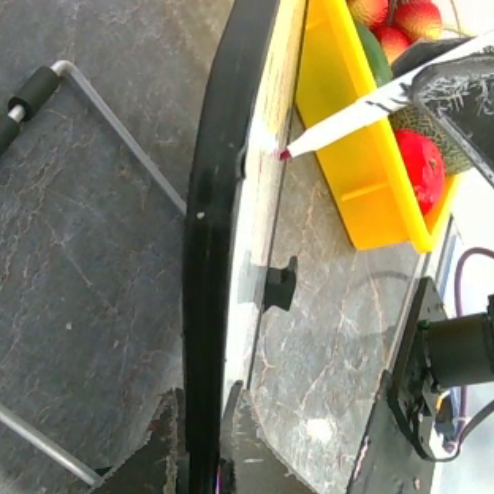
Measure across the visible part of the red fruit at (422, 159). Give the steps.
Actual size ≈ 5.7 cm
Opposite edges: (413, 132), (436, 201)
Size in pixels = √((436 − 413)² + (201 − 132)²) = 73 px
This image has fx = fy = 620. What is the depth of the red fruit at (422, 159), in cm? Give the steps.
Depth = focal length × actual size ÷ size in pixels = 620 × 5.7 ÷ 73 = 48.4 cm
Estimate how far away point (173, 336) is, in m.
0.299
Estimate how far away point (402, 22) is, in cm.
49.1
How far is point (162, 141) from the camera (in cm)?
32.4
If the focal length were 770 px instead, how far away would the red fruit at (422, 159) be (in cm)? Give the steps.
Depth = focal length × actual size ÷ size in pixels = 770 × 5.7 ÷ 73 = 60.1 cm
